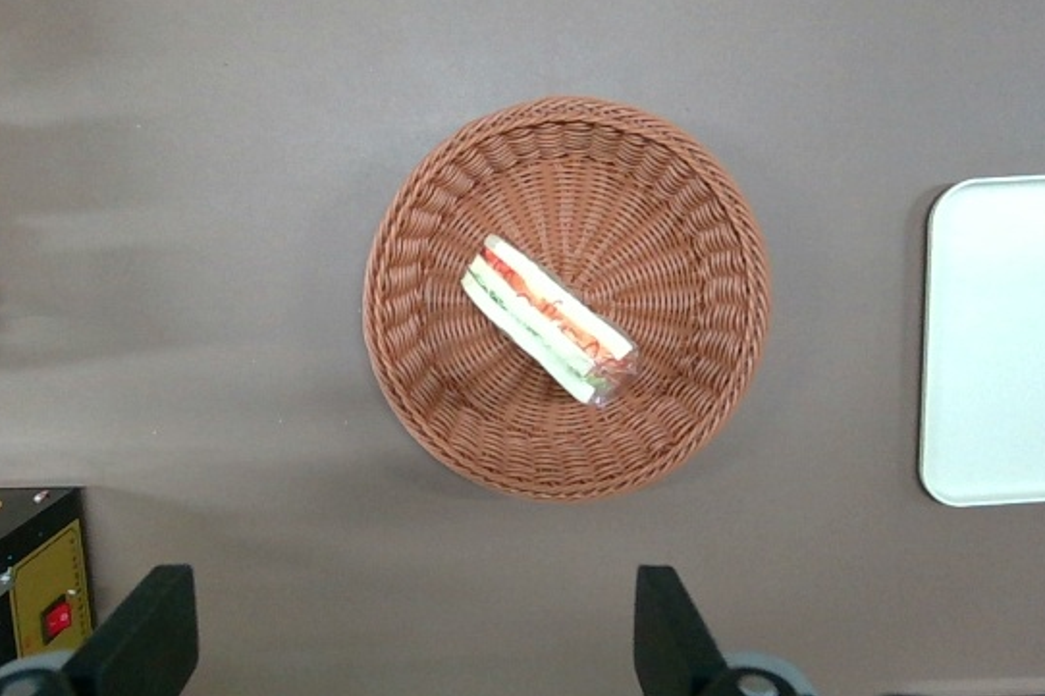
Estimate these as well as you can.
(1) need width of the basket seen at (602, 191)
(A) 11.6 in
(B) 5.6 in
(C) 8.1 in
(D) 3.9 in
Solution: (A)
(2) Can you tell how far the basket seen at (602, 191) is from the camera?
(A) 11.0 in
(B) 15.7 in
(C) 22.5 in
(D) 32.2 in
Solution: (C)
